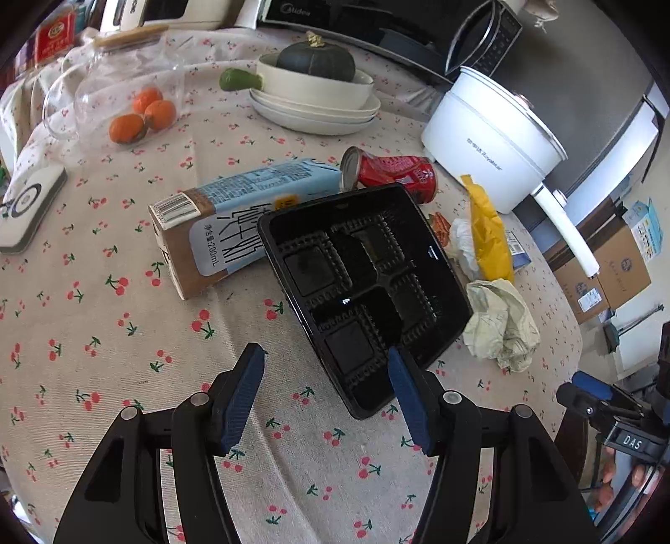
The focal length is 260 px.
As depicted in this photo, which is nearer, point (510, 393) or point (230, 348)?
point (230, 348)

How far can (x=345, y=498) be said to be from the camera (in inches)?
4.19

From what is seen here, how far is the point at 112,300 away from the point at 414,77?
57.3cm

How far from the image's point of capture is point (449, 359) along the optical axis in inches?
6.89

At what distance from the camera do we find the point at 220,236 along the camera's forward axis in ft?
0.393

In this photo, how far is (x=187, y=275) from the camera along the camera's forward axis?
11.7cm

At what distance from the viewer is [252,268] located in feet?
0.528

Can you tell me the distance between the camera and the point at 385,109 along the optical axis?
406 mm

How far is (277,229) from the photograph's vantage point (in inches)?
4.71

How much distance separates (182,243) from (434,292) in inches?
5.73

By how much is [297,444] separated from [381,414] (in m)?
0.055

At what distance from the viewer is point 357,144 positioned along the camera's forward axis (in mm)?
292

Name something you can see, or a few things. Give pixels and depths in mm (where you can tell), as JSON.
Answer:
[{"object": "yellow bag", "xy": [488, 239], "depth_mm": 181}, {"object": "green squash", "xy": [316, 61], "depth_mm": 209}, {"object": "black tray", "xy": [364, 289], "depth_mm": 137}, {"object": "carton", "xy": [235, 222], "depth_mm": 121}, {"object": "glass jar", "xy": [122, 96]}, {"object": "paper wad", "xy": [503, 327], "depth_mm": 148}]

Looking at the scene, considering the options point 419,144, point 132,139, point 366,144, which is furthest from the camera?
point 419,144

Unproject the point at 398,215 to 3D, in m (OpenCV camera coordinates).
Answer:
(0.046, -0.043, 0.158)

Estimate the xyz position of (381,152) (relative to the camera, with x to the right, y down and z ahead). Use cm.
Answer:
(7.0, -17.0, 30.1)

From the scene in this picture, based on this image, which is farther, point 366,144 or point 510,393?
point 366,144

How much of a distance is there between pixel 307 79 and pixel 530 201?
1.861 ft
